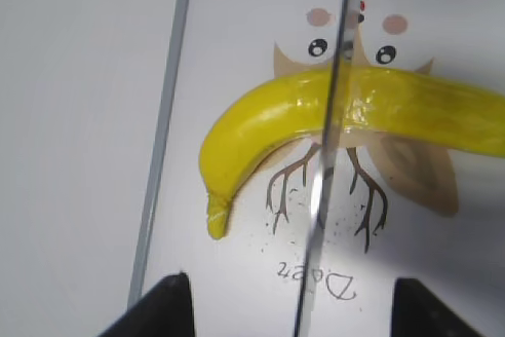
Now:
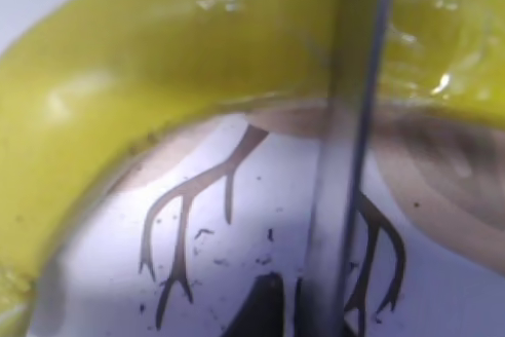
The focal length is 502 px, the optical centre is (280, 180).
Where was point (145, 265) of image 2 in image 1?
[268, 205]
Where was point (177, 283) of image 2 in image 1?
[281, 213]
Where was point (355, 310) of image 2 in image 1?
[364, 229]
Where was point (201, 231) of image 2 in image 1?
[292, 190]
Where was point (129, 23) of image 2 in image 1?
[265, 103]
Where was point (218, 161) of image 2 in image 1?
[299, 158]
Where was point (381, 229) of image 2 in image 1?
[375, 190]
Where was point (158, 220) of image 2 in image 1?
[274, 184]
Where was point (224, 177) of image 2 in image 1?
[302, 165]
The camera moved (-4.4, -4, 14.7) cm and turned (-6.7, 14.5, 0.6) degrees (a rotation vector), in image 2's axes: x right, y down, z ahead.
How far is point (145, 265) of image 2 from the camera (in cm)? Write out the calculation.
Same point in image 1: (268, 205)
Lens distortion: small
Without the rotation = (268, 205) rotated by (6.7, -14.5, -0.6) degrees = (137, 147)
Disparity in y = 147 - 265 = -118 px
Pixels from centre = 147 - 180 = -33 px
Depth = (focal length * move down - pixels from centre * move ahead) / disparity = (502 * (-4) - (-33) * 14.7) / (-118) = (-2008 - (-485.1)) / (-118) = -1522.9 / (-118) = 12.9 cm
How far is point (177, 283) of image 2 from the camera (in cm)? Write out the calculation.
Same point in image 1: (281, 213)
Lens distortion: small
Without the rotation = (281, 213) rotated by (6.7, -14.5, -0.6) degrees = (151, 155)
Disparity in y = 155 - 283 = -128 px
Pixels from centre = 155 - 180 = -25 px
Depth = (focal length * move down - pixels from centre * move ahead) / disparity = (502 * (-4) - (-25) * 14.7) / (-128) = (-2008 - (-367.5)) / (-128) = -1640.5 / (-128) = 12.8 cm
